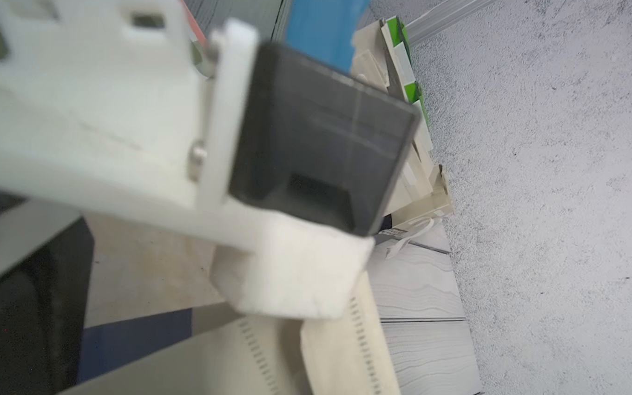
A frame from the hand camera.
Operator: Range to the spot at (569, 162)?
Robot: About 20.4 inches
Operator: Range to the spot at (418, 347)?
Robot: About 21.4 inches
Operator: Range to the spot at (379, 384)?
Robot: About 3.0 inches
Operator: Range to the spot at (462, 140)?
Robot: About 23.9 inches
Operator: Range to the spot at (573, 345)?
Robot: About 18.1 inches
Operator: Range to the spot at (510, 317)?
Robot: About 20.0 inches
